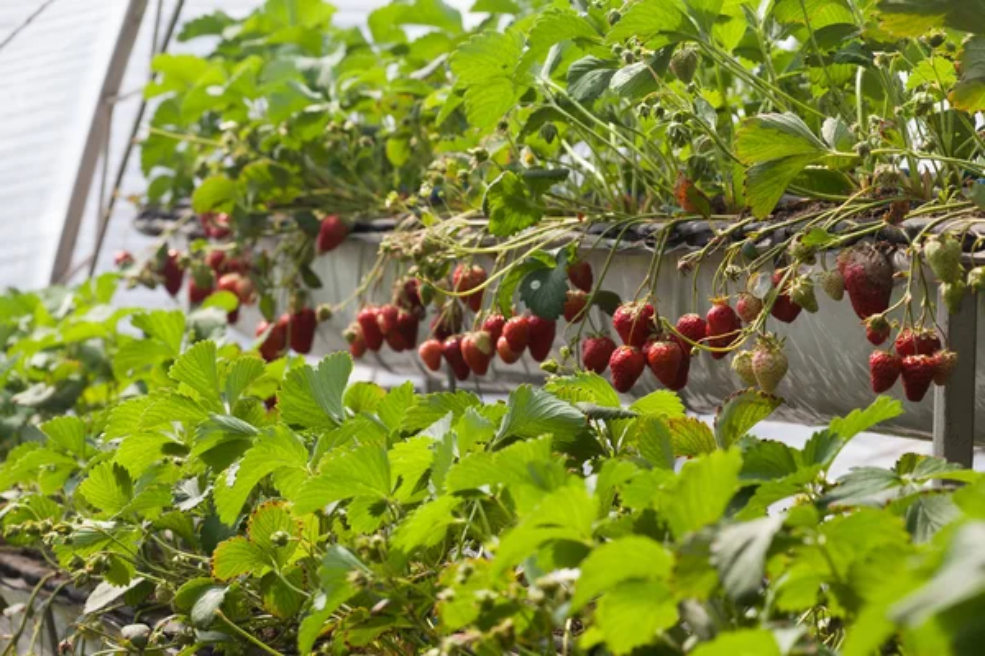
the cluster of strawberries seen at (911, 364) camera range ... 1.38 m
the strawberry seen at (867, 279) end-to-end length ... 0.05 m
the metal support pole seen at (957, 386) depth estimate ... 1.47 m
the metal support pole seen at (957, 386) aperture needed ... 0.03 m
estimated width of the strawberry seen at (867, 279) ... 0.03 m
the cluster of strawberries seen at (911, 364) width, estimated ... 0.06 m
